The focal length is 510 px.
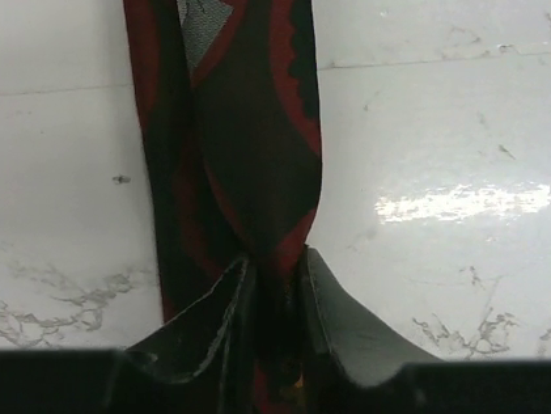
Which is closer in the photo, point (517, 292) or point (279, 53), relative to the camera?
point (279, 53)

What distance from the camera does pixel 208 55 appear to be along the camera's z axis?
131mm

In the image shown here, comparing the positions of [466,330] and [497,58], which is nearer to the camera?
[497,58]

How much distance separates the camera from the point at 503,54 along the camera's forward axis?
0.447ft

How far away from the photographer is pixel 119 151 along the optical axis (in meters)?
0.150

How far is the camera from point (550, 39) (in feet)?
0.441

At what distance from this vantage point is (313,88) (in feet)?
0.443

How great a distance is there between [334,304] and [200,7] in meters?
0.080

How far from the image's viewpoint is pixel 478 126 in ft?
0.464

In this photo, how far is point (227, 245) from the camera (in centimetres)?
14.8

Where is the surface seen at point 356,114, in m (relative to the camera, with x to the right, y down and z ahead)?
(0.023, -0.026, 0.143)

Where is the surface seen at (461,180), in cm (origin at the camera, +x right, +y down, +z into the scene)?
(5.3, -0.8, 14.6)

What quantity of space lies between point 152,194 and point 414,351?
9.6 cm

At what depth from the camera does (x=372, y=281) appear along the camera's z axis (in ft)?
0.510

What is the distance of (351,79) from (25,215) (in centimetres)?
10.6

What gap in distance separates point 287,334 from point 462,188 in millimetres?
65

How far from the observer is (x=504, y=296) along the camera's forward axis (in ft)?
0.505

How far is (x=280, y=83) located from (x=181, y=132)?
0.032m

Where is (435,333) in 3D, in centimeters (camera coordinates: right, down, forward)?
(4.9, 3.9, 15.9)

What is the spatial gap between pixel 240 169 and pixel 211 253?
2.9cm
